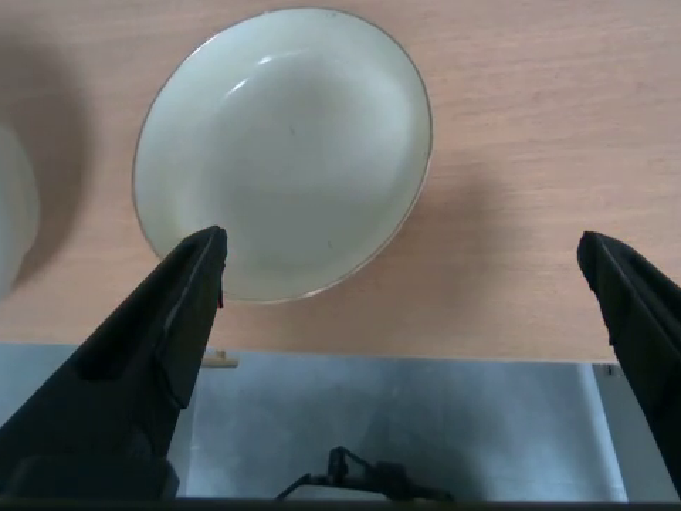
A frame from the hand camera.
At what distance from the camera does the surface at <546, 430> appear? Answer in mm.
783 millimeters

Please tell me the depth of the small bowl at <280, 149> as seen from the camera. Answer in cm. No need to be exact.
25 centimeters

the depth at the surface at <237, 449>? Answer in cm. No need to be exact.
98 centimeters

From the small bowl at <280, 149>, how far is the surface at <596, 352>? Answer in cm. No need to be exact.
18 centimeters

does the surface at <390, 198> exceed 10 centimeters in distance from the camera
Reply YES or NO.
YES

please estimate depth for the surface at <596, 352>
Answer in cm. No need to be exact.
17 centimeters

